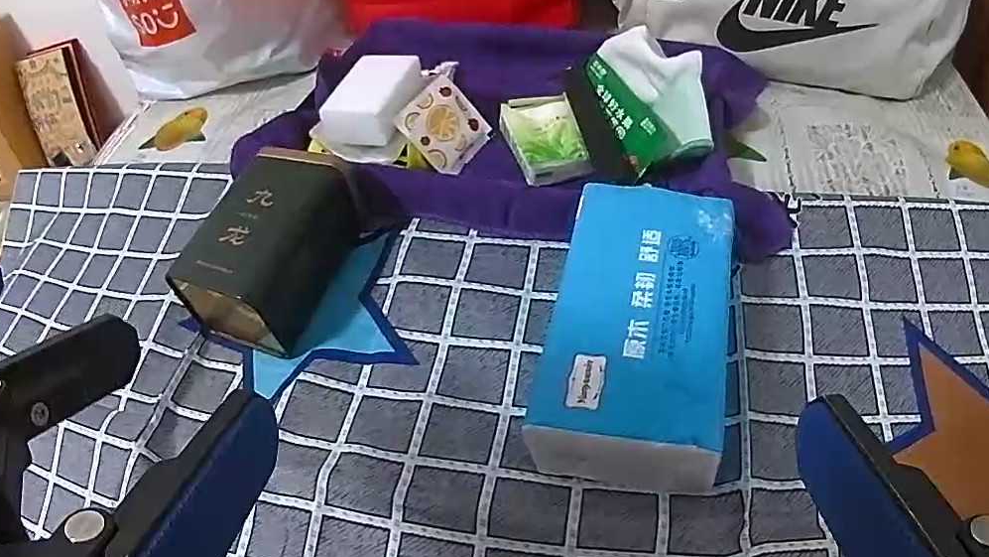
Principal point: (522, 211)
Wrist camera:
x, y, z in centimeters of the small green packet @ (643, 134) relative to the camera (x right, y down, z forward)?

(7.3, -5.9, 41.3)

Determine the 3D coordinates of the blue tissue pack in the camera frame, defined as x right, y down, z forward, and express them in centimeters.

(3.9, 7.4, 25.8)

